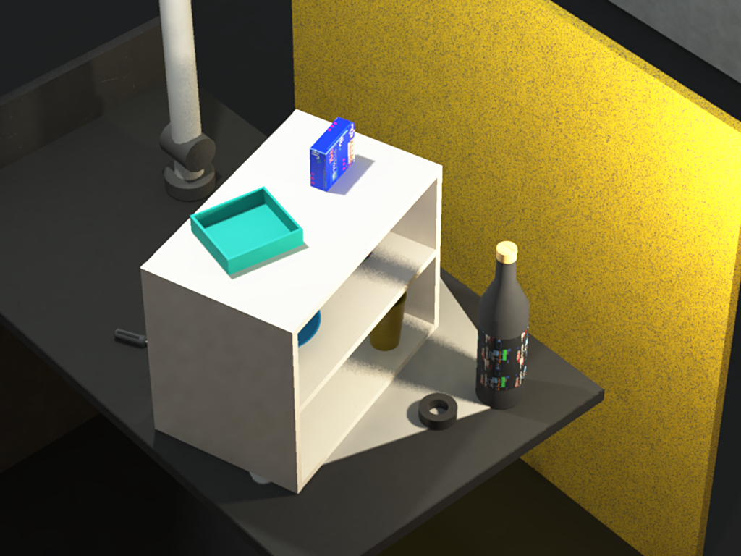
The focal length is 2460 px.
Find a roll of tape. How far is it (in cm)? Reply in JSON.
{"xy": [436, 418], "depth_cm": 375.2}
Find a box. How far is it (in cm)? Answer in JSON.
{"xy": [331, 154], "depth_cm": 362.3}
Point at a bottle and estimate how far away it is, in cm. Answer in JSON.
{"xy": [502, 335], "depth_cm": 368.5}
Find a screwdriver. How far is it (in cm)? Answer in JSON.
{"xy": [130, 337], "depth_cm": 389.2}
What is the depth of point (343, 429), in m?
3.746
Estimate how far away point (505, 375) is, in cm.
374.3
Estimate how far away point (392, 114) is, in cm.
445.5
